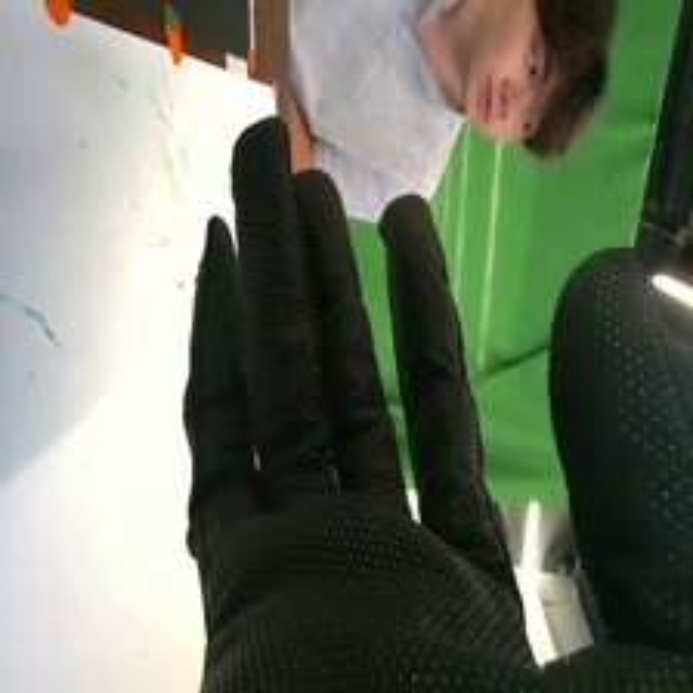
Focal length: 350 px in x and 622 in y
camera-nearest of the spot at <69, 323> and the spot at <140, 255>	spot at <69, 323>
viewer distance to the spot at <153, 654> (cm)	23
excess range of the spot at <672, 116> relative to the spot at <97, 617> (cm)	212
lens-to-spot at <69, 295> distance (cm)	16
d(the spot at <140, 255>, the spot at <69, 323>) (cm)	5
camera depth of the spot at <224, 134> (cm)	30
